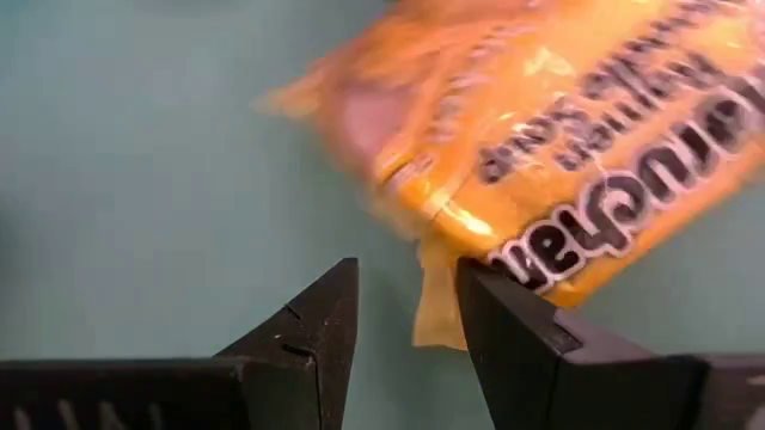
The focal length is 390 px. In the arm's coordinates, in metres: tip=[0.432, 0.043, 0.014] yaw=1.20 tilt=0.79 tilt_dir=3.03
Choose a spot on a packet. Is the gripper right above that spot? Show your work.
Packet: at (436, 313)
Where the gripper would land: (420, 280)
Gap right in the picture ≈ 0.004 m
Gap up in the picture ≈ -0.009 m
Picture right, in the arm's axes = (cos(yaw), sin(yaw)) = (cos(1.20), sin(1.20)) = (0.362, 0.932)
Picture up, in the arm's axes = (-sin(yaw), cos(yaw)) = (-0.932, 0.362)
Move = gap right * picture right + gap up * picture up = 0.004 * (0.362, 0.932) + (-0.009) * (-0.932, 0.362) = (0.010, 0.000) m
Goal = tip + move = (0.432, 0.043) + (0.010, 0.000) = (0.442, 0.043) m
Length of the move = sqrt(0.010^2 + 0.000^2) = 0.010 m
Lined up (within 0.02 m)? 0.010 < 0.02, so yes
